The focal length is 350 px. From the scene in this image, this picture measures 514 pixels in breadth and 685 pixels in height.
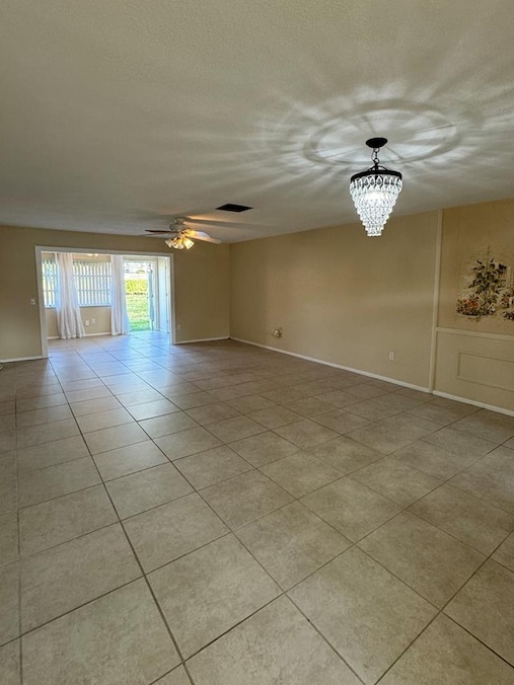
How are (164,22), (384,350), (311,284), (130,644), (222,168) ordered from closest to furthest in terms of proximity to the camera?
(164,22)
(130,644)
(222,168)
(384,350)
(311,284)

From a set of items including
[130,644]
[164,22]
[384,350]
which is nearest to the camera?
[164,22]

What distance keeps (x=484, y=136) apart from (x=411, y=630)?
2.69 meters

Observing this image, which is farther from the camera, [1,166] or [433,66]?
[1,166]

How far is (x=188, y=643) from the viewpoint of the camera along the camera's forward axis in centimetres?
160

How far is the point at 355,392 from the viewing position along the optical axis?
15.4 feet

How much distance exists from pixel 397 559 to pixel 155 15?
2727 mm

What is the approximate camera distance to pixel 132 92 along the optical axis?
1.65m

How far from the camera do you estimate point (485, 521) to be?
7.36ft

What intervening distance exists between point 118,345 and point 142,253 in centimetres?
213

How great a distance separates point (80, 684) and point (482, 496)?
2498mm

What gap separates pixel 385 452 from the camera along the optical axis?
3.10 meters

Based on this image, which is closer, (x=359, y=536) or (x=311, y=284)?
(x=359, y=536)

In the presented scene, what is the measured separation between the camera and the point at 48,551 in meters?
2.12

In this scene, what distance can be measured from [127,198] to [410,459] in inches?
153

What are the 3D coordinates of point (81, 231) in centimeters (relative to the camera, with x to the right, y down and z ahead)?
(-330, -213, 660)

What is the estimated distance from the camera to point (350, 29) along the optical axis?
3.79 ft

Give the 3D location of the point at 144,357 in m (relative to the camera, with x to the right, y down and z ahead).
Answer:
(-2.13, 0.24, 6.82)

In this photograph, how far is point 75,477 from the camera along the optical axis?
9.31 ft

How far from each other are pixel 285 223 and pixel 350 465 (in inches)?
150

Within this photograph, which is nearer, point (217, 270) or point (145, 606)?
point (145, 606)

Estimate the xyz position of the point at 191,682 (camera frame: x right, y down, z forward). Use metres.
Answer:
(-0.24, 1.29, 1.46)

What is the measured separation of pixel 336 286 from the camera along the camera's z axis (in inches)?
226
